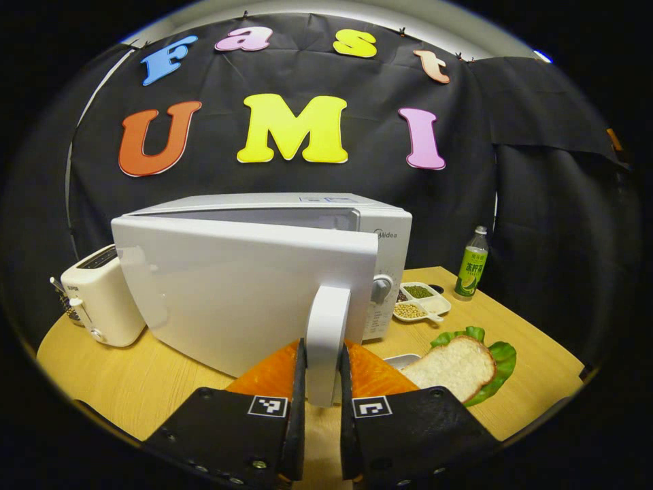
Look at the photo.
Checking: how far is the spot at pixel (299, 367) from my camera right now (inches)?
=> 4
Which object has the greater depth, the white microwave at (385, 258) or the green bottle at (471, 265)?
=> green bottle
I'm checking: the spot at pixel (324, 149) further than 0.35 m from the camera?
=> yep
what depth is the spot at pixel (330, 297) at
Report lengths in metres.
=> 0.13
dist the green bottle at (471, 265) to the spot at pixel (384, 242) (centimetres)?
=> 31
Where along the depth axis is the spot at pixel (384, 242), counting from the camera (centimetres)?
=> 26
